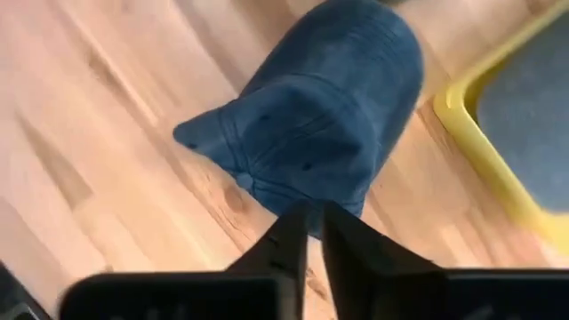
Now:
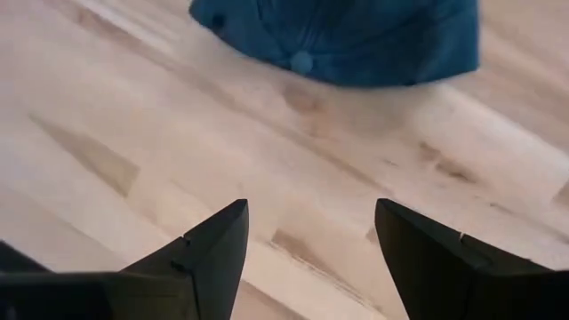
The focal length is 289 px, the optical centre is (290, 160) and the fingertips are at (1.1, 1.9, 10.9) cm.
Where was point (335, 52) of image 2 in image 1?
[269, 182]
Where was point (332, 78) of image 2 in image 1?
[260, 199]
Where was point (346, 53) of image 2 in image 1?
[275, 187]
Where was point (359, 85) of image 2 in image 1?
[275, 212]
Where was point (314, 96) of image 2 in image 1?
[244, 201]
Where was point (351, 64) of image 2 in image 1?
[275, 195]
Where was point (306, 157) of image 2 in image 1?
[222, 239]
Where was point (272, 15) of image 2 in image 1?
[236, 141]
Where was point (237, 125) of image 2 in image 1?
[183, 197]
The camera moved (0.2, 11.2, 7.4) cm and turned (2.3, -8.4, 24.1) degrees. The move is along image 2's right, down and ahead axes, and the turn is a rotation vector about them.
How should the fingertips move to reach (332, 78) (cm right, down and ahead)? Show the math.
In image 1: (260, 199)
Lens distortion: small
With the camera's turn undone = (260, 199) rotated by (-2.3, 8.4, -24.1) degrees = (322, 211)
Parallax in y = 211 - 78 = 133 px
Pixels from centre = 211 - 160 = 51 px
Depth = (focal length * move down - pixels from centre * move ahead) / parallax = (289 * 11.2 - 51 * 7.4) / 133 = (3236.8 - 377.4) / 133 = 2859.4 / 133 = 21.5 cm
Right of the camera = (x - centre x) * depth / focal length = (332 - 290) * 21.5 / 289 = 3.1 cm
Down from the camera = (y - centre y) * depth / focal length = (78 - 160) * 21.5 / 289 = -6.1 cm
Offset = (right, down, depth) - fingertips = (3.1, -6.1, 21.5) - (1.1, 1.9, 10.9) = (2.0, -8.0, 10.6) cm
Between the fingers? no
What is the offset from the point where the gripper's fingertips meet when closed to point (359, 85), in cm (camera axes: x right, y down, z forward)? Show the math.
In image 1: (275, 212)
Lens distortion: small
With the camera's turn undone = (275, 212) rotated by (-2.3, 8.4, -24.1) degrees = (342, 217)
Parallax in y = 217 - 85 = 132 px
Pixels from centre = 217 - 160 = 57 px
Depth = (focal length * move down - pixels from centre * move ahead) / parallax = (289 * 11.2 - 57 * 7.4) / 132 = (3236.8 - 421.8) / 132 = 2815 / 132 = 21.3 cm
Right of the camera = (x - centre x) * depth / focal length = (359 - 290) * 21.3 / 289 = 5.1 cm
Down from the camera = (y - centre y) * depth / focal length = (85 - 160) * 21.3 / 289 = -5.5 cm
Offset = (right, down, depth) - fingertips = (5.1, -5.5, 21.3) - (1.1, 1.9, 10.9) = (4.0, -7.4, 10.4) cm
Between the fingers? no
